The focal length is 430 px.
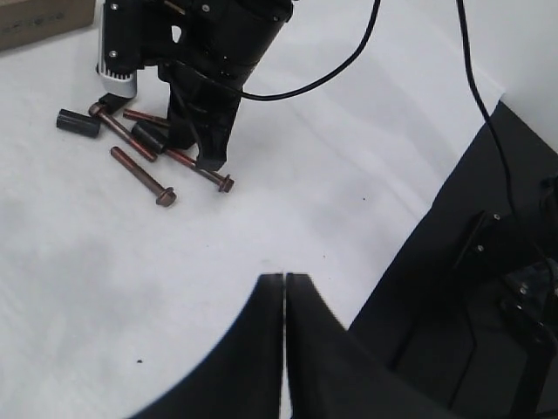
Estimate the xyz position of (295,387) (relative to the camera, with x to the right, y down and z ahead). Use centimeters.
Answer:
(0.3, 4.1, 9.0)

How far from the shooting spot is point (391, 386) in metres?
0.067

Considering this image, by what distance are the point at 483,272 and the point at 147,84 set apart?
43.6 cm

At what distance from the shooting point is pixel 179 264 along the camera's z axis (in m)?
0.372

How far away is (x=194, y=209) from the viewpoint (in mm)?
404

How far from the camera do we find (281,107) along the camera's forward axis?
519mm

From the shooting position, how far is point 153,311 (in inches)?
13.57

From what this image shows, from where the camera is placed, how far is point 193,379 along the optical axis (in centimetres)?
6.9

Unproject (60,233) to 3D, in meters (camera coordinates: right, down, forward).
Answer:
(-0.174, 0.034, 0.345)

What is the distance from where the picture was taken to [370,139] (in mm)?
558

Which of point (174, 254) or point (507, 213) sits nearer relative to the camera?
point (174, 254)

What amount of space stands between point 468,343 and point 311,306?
1.406 ft

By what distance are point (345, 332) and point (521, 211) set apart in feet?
1.620

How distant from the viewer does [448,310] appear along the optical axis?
18.33 inches

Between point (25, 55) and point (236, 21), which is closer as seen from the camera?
point (236, 21)

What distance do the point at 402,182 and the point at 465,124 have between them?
20.0 cm

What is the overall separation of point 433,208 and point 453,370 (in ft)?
0.632

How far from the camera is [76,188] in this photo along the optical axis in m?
0.368

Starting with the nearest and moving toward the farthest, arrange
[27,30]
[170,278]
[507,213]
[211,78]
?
[211,78] → [170,278] → [27,30] → [507,213]

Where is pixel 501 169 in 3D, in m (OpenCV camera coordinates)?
(0.330, -0.031, 0.644)

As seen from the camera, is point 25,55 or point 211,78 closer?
point 211,78

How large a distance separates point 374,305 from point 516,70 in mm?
534

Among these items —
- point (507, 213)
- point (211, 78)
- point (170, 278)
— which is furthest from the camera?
point (507, 213)
